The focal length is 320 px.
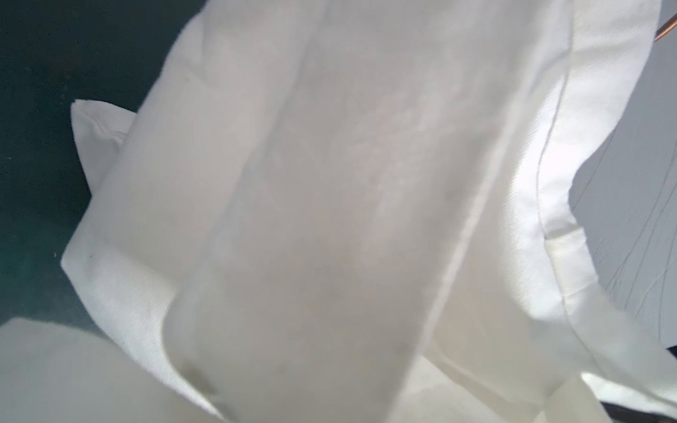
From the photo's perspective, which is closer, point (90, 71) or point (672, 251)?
point (90, 71)

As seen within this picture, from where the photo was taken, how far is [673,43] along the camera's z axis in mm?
573

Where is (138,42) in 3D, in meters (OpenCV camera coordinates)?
(-0.151, -0.119, 0.232)

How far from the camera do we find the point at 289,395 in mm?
65

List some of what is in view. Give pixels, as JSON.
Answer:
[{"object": "pouch", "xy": [352, 196]}]

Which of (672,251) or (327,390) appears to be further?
(672,251)

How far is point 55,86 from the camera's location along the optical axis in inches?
7.80

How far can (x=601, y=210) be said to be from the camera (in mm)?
611

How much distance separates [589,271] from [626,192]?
605 millimetres

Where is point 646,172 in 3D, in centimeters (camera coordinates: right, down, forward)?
(51.0, -5.8, 57.9)

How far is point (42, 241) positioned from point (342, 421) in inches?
9.34

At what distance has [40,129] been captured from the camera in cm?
19.3

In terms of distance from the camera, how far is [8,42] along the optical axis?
182 mm

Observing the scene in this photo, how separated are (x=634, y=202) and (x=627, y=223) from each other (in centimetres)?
3.5

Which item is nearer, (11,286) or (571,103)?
(571,103)

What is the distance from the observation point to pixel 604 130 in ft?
0.405

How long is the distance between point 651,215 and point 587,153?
0.609 m

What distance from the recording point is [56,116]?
199mm
